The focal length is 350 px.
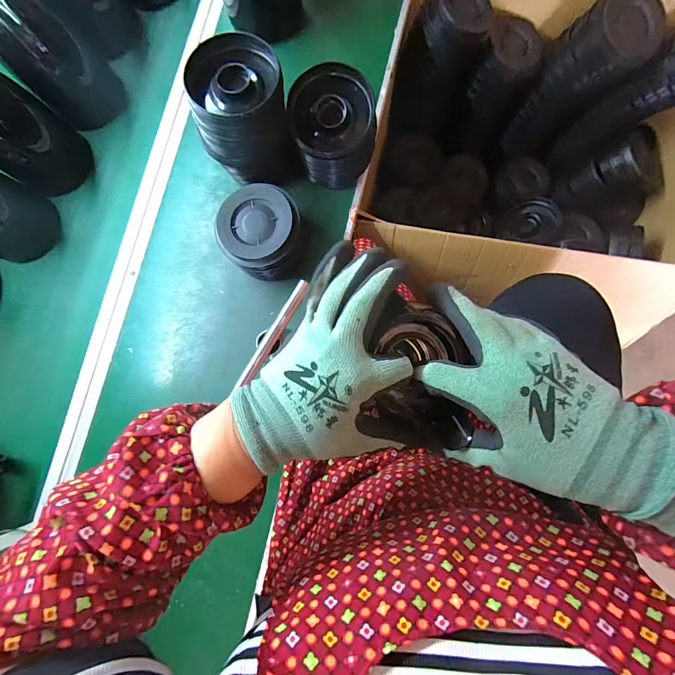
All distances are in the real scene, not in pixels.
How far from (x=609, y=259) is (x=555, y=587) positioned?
0.543m

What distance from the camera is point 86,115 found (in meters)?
0.600

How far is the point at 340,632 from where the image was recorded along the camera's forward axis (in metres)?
0.208

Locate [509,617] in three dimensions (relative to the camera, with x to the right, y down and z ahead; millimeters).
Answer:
(101, 164, 202)

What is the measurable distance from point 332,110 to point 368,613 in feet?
1.867

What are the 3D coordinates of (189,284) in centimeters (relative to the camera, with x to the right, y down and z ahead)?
(-24.4, -8.7, 56.9)

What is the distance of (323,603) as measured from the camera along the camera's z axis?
0.227 meters

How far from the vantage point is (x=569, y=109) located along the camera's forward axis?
69.7cm

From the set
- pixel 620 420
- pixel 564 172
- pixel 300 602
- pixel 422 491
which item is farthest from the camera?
pixel 564 172

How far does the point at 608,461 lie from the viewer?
0.185 m

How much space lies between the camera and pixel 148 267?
0.582 meters

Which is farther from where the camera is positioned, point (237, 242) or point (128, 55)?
point (128, 55)

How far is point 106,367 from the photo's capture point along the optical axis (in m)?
0.569

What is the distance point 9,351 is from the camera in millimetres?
602

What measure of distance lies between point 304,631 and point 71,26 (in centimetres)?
86.5

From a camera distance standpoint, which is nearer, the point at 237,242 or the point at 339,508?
the point at 339,508

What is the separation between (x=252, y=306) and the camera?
1.825 feet

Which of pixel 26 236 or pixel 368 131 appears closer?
pixel 368 131

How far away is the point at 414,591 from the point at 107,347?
1.877 ft

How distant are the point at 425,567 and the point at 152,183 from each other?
2.216 feet

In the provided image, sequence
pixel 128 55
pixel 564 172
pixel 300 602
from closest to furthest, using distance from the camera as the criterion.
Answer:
pixel 300 602 < pixel 128 55 < pixel 564 172

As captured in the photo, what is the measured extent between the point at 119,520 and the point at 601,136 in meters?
0.998

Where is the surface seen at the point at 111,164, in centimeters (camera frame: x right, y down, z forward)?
(-40.3, -30.8, 61.6)
